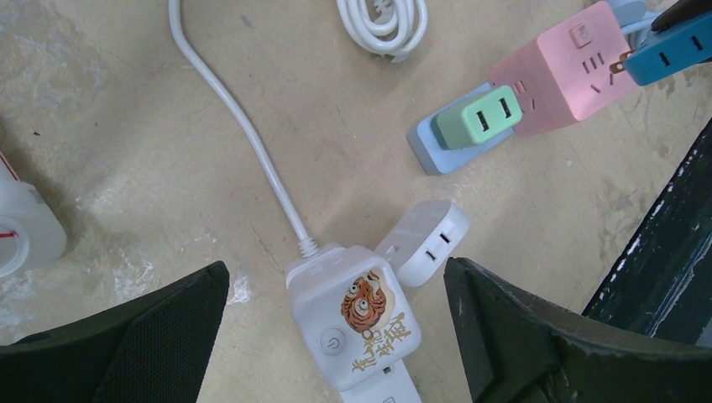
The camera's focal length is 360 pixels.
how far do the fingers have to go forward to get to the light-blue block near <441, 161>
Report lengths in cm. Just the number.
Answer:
11.8
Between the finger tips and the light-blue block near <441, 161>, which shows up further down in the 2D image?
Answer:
the finger tips
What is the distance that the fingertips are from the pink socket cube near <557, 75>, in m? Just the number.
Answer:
0.177
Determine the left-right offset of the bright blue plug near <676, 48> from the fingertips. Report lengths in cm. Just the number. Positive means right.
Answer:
+15.0
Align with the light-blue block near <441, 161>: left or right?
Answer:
right
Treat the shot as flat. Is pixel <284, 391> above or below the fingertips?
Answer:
below
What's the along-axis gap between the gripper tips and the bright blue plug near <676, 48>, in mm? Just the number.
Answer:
79
